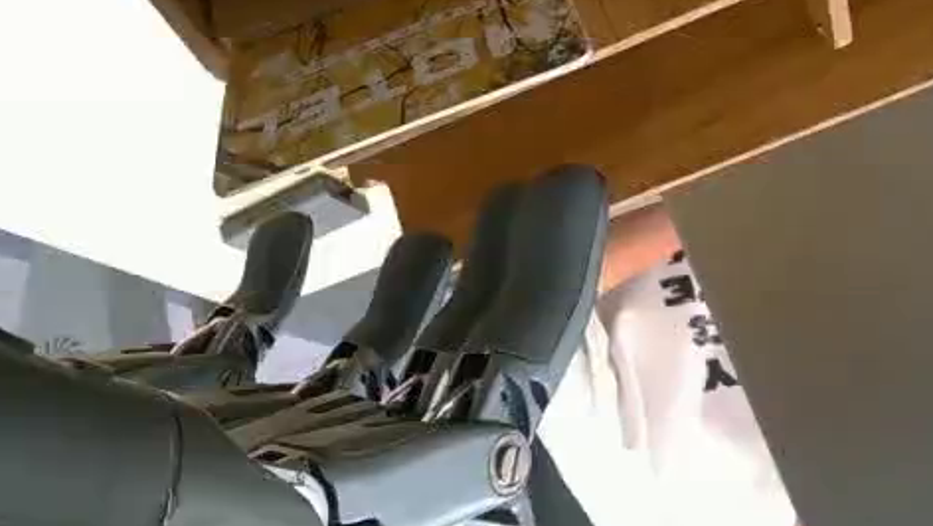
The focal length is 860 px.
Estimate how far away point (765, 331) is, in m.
0.31
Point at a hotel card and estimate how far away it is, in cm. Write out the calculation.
Pixel: (402, 62)
Edge pixels: (221, 129), (568, 0)
Span in pixels = √((568 - 221)² + (129 - 0)²) = 370 px
True span ≈ 5.4 cm
Depth = focal length · true span / span in pixels = 860 · 5.4 / 370 = 12.6 cm
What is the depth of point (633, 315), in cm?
97.6
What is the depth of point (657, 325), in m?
0.96
